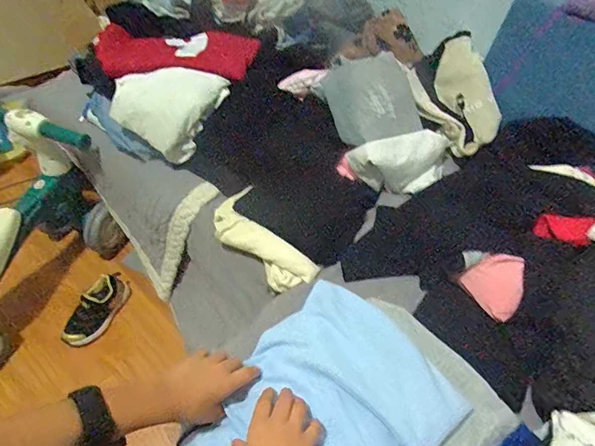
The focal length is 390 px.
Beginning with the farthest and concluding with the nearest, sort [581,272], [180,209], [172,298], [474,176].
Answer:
1. [172,298]
2. [180,209]
3. [474,176]
4. [581,272]

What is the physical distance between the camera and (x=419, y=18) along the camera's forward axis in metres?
0.983

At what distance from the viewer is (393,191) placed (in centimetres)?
71.5

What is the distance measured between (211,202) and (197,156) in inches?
4.22

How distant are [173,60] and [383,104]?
1.452ft

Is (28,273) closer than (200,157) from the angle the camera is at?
No

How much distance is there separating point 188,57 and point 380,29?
0.445 metres

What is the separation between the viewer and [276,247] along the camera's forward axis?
0.646 m

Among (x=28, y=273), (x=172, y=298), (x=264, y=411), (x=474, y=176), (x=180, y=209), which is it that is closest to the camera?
(x=264, y=411)

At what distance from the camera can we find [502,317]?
0.548 m

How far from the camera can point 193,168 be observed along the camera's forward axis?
79.3 centimetres

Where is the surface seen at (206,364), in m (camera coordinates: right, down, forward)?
(-0.105, 0.163, 0.444)

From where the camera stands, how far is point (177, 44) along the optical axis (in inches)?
32.55

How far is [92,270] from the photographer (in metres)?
1.125

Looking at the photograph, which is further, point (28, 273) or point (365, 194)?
point (28, 273)

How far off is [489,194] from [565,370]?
28.5cm

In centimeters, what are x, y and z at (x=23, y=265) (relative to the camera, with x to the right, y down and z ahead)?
(-79.4, 12.4, 111.9)

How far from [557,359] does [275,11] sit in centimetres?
92.8

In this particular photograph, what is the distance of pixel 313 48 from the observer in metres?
1.014

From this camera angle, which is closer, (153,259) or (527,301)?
(527,301)

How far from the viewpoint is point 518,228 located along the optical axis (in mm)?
618

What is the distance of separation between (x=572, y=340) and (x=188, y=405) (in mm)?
510

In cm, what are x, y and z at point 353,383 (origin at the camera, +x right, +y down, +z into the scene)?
(6.7, 19.4, 46.5)
